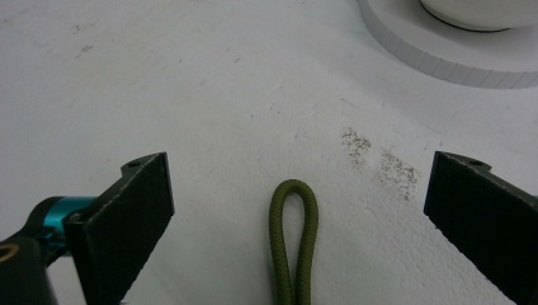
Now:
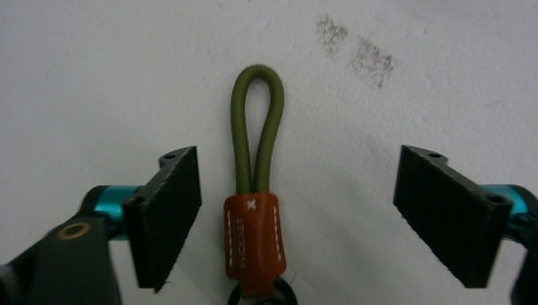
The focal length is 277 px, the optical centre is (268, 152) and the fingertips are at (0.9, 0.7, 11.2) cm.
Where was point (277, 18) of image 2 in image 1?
[304, 130]
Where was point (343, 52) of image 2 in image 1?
[368, 164]
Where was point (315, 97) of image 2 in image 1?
[346, 209]
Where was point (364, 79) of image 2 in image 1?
[391, 191]
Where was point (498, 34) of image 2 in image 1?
[507, 148]
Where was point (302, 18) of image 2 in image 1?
[328, 130]
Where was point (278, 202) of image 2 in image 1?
out of view
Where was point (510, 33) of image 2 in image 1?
[518, 147]
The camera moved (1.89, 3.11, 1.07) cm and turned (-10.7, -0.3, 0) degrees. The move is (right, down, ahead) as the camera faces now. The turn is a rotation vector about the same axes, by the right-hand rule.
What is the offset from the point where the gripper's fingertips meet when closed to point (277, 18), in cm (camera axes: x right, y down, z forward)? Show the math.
Same point in image 1: (304, 130)
Lens distortion: small
Without the rotation = (304, 130) rotated by (10.7, 0.3, 0) degrees = (307, 76)
Disparity in y = 76 − 18 = 58 px
Pixels from centre = 76 − 152 = -76 px
Depth = (focal length × move down − pixels from centre × move ahead) / disparity = (277 × 3.11 − (-76) × 1.07) / 58 = (861.47 − (-81.32)) / 58 = 942.79 / 58 = 16.3 cm
Right of the camera = (x − centre x) × depth / focal length = (277 − 268) × 16.3 / 277 = 0.5 cm
Down from the camera = (y − centre y) × depth / focal length = (18 − 152) × 16.3 / 277 = -7.9 cm
Offset = (right, down, depth) − fingertips = (0.5, -7.9, 16.3) − (0.9, 0.7, 11.2) = (-0.4, -8.6, 5.1) cm
If I closed now, would that point be between the fingertips? no
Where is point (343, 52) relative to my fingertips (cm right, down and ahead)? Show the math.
Same point in image 1: (368, 164)
Lens distortion: small
Without the rotation = (368, 164) rotated by (10.7, 0.3, 0) degrees = (371, 112)
Disparity in y = 112 − 52 = 60 px
Pixels from centre = 112 − 152 = -40 px
Depth = (focal length × move down − pixels from centre × move ahead) / disparity = (277 × 3.11 − (-40) × 1.07) / 60 = (861.47 − (-42.8)) / 60 = 904.27 / 60 = 15.1 cm
Right of the camera = (x − centre x) × depth / focal length = (343 − 268) × 15.1 / 277 = 4.1 cm
Down from the camera = (y − centre y) × depth / focal length = (52 − 152) × 15.1 / 277 = -5.5 cm
Offset = (right, down, depth) − fingertips = (4.1, -5.5, 15.1) − (0.9, 0.7, 11.2) = (3.2, -6.2, 3.9) cm
If I closed now, would that point be between the fingertips? no
